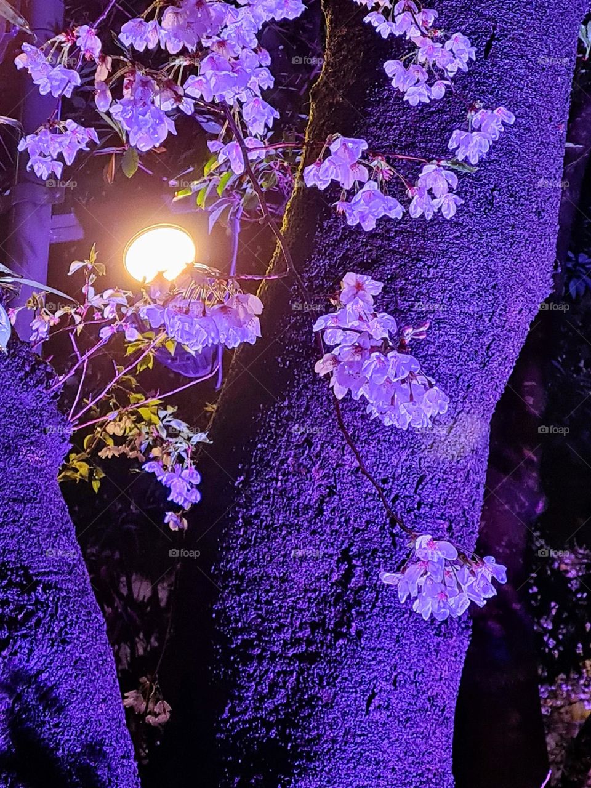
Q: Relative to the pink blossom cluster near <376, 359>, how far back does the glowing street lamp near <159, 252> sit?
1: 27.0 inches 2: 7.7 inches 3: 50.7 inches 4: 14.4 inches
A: 1
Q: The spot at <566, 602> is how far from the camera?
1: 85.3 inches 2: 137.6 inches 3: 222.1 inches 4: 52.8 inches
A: 4
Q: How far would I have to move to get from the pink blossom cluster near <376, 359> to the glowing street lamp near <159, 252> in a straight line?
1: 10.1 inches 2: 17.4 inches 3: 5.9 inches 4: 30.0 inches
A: 4
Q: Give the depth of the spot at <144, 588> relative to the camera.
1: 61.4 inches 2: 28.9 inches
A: 1
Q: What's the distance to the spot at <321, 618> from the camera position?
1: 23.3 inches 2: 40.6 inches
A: 1
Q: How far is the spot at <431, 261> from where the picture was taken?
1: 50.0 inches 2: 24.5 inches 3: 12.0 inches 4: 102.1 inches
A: 2
